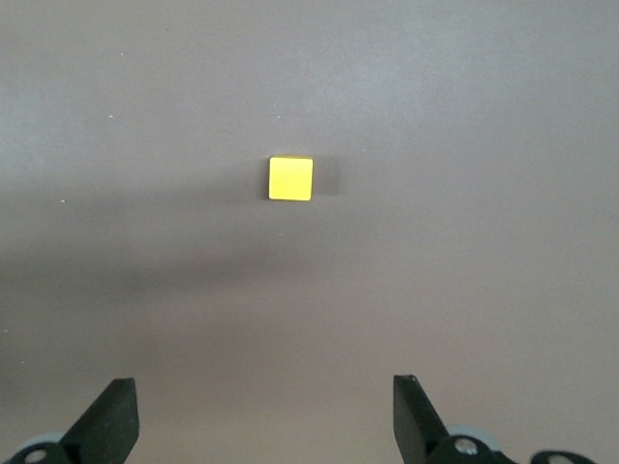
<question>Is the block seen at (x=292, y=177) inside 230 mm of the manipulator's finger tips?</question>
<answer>no</answer>
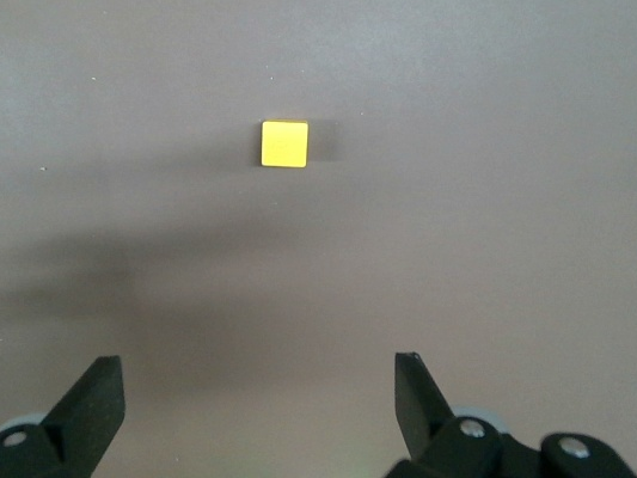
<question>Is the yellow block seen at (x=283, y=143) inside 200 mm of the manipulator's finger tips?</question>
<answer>no</answer>
